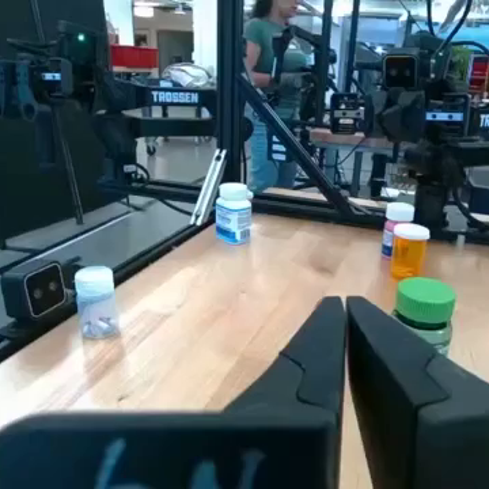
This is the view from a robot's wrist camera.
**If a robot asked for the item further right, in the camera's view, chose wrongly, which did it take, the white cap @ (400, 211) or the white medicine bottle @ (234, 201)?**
the white medicine bottle

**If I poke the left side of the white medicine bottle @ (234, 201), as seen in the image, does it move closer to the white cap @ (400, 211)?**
yes

